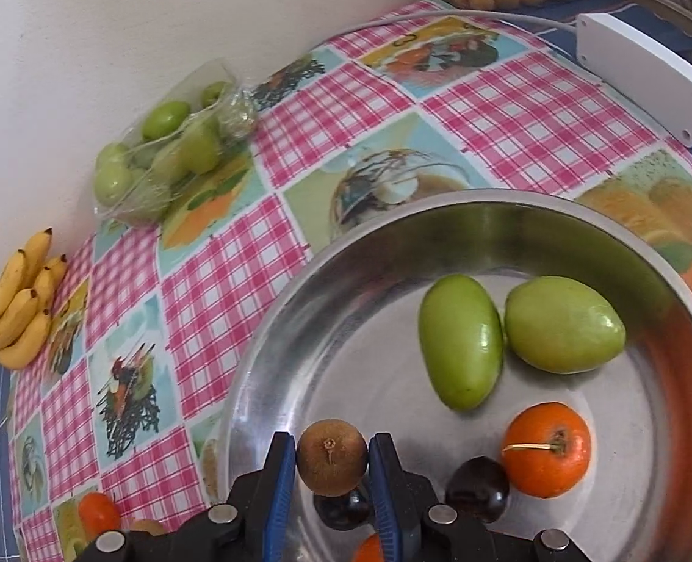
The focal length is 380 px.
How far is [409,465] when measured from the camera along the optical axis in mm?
155

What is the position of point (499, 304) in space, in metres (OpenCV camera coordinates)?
(0.074, 0.010, 0.171)

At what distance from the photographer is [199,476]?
0.197m

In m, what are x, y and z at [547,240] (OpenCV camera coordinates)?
(0.094, -0.022, 0.158)

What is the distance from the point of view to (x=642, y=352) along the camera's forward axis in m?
0.128

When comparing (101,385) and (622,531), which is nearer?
(622,531)

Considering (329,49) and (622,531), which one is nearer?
(622,531)

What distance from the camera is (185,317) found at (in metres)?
0.259

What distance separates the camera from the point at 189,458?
0.206 m

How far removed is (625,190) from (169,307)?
0.325 meters

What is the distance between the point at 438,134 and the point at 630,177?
127mm

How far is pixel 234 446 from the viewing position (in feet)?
0.533

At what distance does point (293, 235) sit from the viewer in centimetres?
24.7

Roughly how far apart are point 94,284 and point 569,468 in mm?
455

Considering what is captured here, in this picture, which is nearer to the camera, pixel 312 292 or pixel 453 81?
pixel 312 292

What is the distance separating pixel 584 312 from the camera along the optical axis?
12.3cm

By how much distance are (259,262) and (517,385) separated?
17.7 centimetres

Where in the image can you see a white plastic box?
(644, 73)
